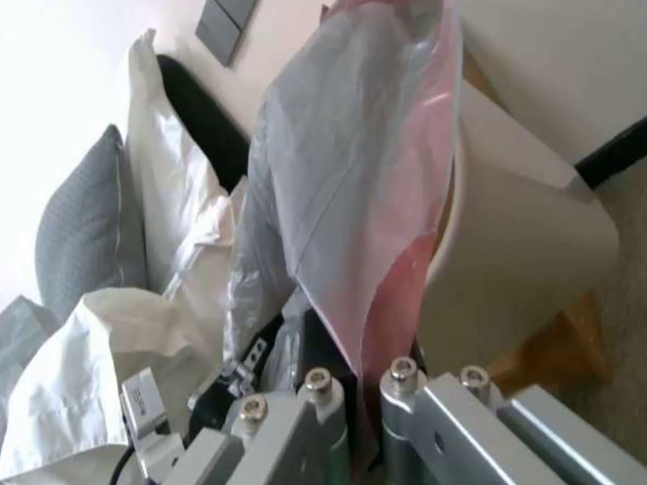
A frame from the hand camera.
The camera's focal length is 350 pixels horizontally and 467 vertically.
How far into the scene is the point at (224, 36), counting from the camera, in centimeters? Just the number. 77.7
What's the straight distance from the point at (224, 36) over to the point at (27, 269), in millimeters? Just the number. 1083
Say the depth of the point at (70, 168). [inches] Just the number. 46.8
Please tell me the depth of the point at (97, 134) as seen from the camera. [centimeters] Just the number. 106.1
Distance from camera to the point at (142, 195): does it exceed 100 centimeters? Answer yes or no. No
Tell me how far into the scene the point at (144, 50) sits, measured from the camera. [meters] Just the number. 0.778
